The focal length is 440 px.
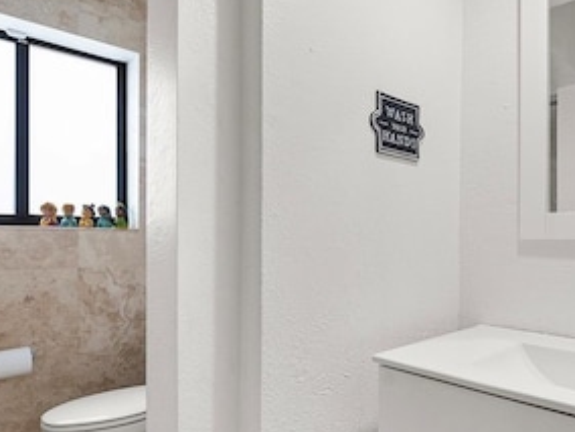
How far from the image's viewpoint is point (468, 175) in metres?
1.27

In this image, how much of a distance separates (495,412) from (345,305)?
41 centimetres

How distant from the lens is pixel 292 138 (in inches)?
37.0

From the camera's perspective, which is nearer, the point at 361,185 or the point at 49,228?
the point at 361,185

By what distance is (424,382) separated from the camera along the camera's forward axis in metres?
0.80

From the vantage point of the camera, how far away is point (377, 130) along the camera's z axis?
1081mm

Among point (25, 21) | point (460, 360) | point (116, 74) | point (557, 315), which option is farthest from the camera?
point (116, 74)

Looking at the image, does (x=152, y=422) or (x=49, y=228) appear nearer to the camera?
(x=152, y=422)

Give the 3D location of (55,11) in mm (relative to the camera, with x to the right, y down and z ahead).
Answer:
(-955, -871, 2190)

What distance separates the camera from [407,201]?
115cm

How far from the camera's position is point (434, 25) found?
1.25m

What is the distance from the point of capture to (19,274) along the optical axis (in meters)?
2.06

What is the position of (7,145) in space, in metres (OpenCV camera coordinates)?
(-1.22, -0.30, 2.29)

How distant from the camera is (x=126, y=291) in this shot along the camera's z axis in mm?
2311

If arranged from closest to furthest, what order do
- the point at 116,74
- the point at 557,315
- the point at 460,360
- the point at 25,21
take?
1. the point at 460,360
2. the point at 557,315
3. the point at 25,21
4. the point at 116,74

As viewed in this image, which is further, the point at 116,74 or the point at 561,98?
the point at 116,74

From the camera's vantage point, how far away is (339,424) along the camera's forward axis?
98 cm

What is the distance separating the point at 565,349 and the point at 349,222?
579 millimetres

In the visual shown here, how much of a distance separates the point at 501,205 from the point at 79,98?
2.15 m

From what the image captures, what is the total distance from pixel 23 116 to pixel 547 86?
2.23 metres

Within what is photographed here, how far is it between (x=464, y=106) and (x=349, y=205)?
0.58 metres

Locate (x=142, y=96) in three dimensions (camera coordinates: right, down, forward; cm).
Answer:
(-68, -59, 244)

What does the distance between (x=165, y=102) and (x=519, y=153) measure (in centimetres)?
89
